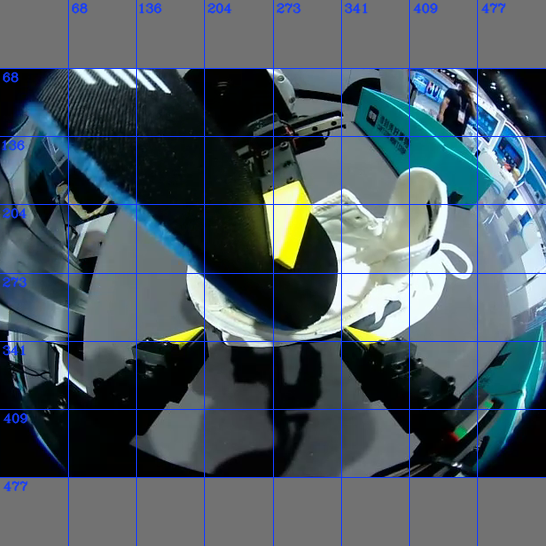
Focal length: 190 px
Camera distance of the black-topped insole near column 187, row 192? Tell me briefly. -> Somewhere near 4.8 cm.
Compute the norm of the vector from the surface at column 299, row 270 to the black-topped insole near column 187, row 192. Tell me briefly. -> It comes to 7.3 cm.
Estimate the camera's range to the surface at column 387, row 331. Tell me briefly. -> It's about 16.0 cm away.
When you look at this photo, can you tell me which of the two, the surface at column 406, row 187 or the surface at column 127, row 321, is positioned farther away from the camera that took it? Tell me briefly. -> I'd go with the surface at column 127, row 321.
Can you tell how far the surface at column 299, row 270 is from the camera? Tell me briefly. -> I'd say 10.5 cm.
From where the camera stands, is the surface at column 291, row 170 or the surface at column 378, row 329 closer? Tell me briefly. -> Going with the surface at column 291, row 170.
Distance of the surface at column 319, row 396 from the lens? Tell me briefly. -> That's 16.7 cm.
